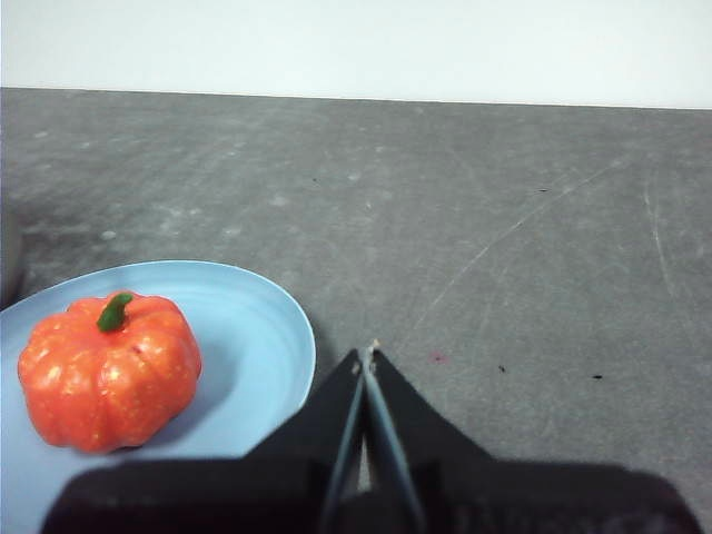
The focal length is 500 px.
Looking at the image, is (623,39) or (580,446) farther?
(623,39)

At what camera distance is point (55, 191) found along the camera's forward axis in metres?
0.49

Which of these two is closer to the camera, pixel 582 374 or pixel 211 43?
pixel 582 374

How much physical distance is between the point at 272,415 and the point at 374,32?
1.944 ft

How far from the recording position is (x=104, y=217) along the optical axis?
44.3cm

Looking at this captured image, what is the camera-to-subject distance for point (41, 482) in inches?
9.10

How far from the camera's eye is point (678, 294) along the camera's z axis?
34.5 cm

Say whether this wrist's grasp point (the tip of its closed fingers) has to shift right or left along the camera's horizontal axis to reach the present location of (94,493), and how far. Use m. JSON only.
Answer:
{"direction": "left", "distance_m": 0.028}

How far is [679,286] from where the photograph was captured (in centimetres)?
35.3

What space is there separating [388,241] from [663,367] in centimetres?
20.8

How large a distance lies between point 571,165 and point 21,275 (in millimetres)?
509

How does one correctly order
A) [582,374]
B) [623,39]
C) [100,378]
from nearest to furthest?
[100,378]
[582,374]
[623,39]

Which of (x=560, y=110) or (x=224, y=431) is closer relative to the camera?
(x=224, y=431)

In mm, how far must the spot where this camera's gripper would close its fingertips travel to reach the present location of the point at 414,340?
182

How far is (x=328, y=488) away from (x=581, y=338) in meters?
0.28

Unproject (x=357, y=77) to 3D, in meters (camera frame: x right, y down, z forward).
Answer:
(-0.011, -0.274, 0.732)

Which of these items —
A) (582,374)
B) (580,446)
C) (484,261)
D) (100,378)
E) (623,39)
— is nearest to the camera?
(100,378)

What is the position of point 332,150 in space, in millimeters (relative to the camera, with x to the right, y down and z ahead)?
(-38, -131, 572)

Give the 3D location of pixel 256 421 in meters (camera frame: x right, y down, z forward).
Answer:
(-0.056, 0.080, 0.260)

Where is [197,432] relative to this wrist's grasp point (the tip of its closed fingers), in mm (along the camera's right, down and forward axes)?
(-85, 58, 121)

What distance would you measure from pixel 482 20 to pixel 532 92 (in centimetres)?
12.2

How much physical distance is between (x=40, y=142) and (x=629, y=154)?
67.6cm

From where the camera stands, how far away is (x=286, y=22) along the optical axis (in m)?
0.70

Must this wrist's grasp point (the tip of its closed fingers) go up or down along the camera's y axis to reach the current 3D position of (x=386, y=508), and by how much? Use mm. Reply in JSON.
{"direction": "down", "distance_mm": 18}

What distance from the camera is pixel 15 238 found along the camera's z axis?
0.33 m

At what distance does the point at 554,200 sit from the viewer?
462 mm

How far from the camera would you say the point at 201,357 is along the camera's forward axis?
0.30 metres
